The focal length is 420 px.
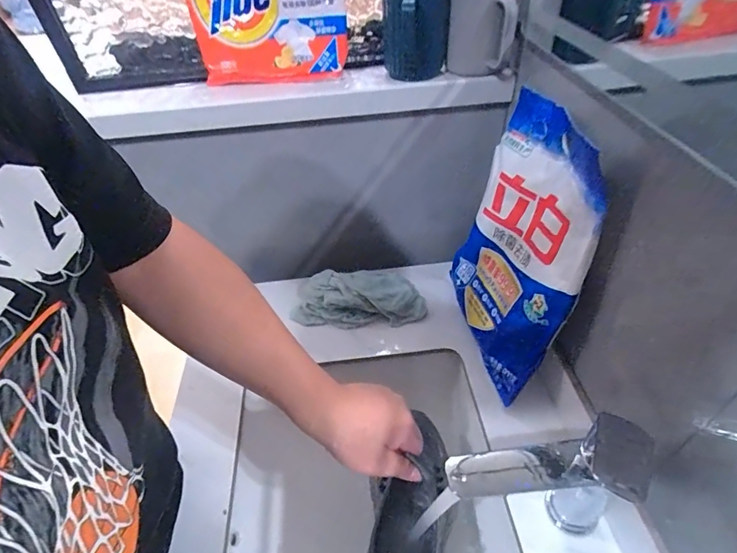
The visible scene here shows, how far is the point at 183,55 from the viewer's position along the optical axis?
56.3 cm

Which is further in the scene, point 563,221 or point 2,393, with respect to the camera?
point 563,221

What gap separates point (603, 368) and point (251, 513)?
43.5cm

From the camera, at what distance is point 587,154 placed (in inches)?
14.74

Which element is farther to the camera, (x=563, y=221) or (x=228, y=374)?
(x=563, y=221)

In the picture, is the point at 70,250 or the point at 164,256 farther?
the point at 164,256

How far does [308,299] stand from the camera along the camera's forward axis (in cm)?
64.3

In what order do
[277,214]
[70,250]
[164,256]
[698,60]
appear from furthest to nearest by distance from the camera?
1. [277,214]
2. [698,60]
3. [164,256]
4. [70,250]

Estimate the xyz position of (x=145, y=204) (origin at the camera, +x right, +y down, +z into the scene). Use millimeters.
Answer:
(-175, -56, 329)

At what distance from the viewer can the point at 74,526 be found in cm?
23.5

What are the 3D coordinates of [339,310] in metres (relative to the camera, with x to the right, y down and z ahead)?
(-0.043, 0.051, 0.622)

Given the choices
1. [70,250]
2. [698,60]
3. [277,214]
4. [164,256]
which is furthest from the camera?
[277,214]

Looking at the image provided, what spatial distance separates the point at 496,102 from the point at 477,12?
0.350 feet

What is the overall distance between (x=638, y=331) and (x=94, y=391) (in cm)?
45.4

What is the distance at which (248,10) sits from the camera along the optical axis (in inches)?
20.13

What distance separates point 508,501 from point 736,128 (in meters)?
0.65

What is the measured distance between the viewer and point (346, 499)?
2.155 feet

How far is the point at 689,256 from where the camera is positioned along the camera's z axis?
0.31 meters

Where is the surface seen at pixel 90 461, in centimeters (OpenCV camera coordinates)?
(-17.4, 11.6, 26.1)

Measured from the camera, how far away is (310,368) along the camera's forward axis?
385 mm

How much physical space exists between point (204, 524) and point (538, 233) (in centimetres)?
48.7

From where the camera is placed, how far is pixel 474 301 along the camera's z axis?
1.908 ft

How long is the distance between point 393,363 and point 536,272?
0.761ft
